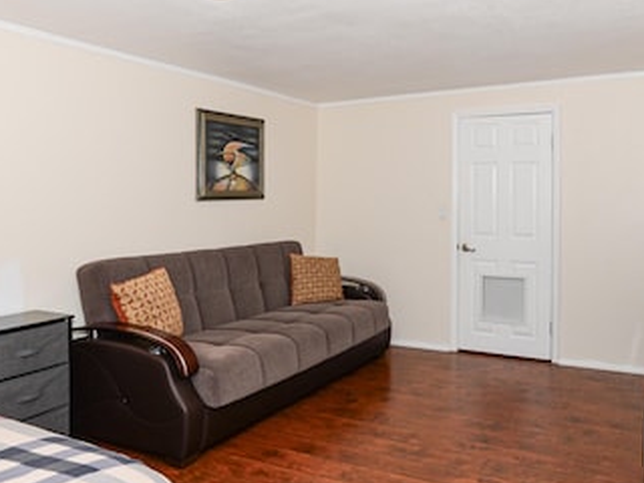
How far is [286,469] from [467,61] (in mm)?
2810

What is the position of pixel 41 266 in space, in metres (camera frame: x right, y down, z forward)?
(-1.61, 0.13, 3.69)

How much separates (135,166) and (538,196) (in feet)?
10.1

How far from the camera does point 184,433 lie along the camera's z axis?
122 inches

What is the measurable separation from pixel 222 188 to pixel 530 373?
2.85 m

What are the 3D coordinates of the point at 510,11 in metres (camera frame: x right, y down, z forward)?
(0.97, -1.18, 2.78)

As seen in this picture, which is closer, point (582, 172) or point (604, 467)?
point (604, 467)

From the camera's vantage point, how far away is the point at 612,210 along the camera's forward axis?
425 centimetres

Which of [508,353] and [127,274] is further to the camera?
[508,353]

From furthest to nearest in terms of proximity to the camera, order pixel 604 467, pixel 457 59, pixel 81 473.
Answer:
pixel 457 59, pixel 604 467, pixel 81 473

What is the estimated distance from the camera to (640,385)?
3995 millimetres

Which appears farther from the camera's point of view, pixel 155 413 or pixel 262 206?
pixel 262 206

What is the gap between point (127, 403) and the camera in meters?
3.31

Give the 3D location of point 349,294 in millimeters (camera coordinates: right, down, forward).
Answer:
(267, 456, 5118)

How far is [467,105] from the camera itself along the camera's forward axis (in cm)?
485

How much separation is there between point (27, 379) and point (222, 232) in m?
1.92

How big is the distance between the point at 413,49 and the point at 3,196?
253 centimetres

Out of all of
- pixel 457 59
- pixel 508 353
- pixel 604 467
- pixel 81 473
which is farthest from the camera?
pixel 508 353

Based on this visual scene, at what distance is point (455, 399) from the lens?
3920 millimetres

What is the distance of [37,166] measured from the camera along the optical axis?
364 cm

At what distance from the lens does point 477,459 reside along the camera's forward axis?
3.01 meters

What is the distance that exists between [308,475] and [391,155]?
3167 millimetres

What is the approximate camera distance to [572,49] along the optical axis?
3463 mm
